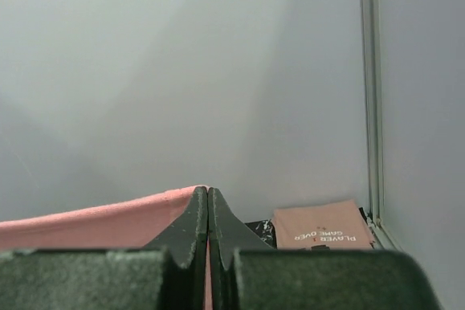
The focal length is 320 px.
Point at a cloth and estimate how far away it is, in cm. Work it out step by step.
Location: (333, 226)
Opposite edges: (274, 225), (365, 224)
Span in the image = √((365 − 274)² + (225 − 224)²) = 91 px
Physical span ≈ 22.5 cm
Depth = focal length × physical span ÷ span in the image = 320 × 22.5 ÷ 91 = 79.1 cm
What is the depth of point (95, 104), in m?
0.83
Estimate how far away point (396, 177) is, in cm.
72.5
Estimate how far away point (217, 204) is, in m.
0.12
